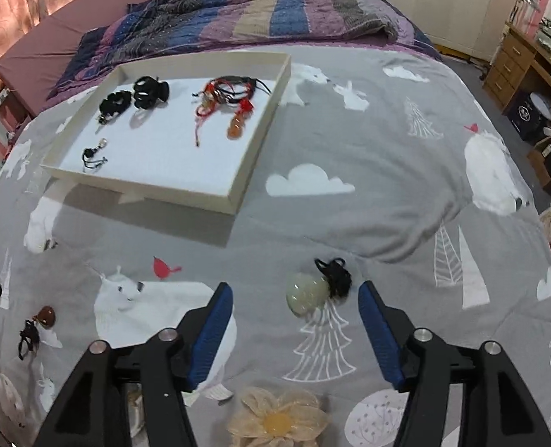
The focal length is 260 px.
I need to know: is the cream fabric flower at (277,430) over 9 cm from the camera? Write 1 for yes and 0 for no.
1
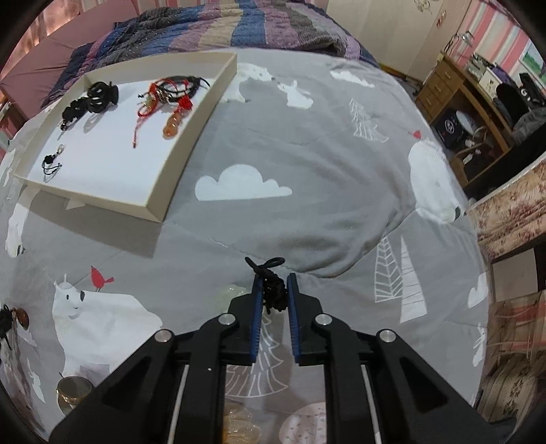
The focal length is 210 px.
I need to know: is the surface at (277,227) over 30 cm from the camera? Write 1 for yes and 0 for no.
0
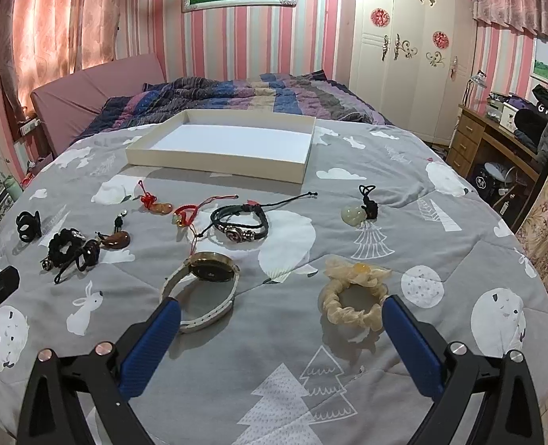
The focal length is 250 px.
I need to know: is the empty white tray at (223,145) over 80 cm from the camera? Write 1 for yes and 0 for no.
0
